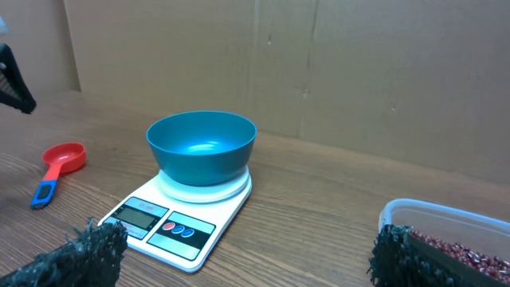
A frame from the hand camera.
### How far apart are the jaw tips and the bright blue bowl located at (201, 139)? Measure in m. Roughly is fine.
about 0.40 meters

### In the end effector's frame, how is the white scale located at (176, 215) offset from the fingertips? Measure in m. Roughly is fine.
left by 0.10 meters / down by 0.16 meters / forward by 0.20 meters

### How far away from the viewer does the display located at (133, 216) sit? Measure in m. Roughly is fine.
about 0.34 meters

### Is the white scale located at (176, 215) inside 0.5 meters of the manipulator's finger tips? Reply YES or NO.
YES

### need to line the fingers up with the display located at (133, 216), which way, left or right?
left

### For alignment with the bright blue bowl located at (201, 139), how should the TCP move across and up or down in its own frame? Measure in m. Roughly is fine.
left by 0.10 meters / down by 0.12 meters

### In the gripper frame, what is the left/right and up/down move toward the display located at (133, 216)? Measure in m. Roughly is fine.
left by 0.16 meters / down by 0.16 meters

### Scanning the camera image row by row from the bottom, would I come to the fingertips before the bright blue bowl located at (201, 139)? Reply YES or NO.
YES

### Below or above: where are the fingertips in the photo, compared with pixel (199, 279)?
above

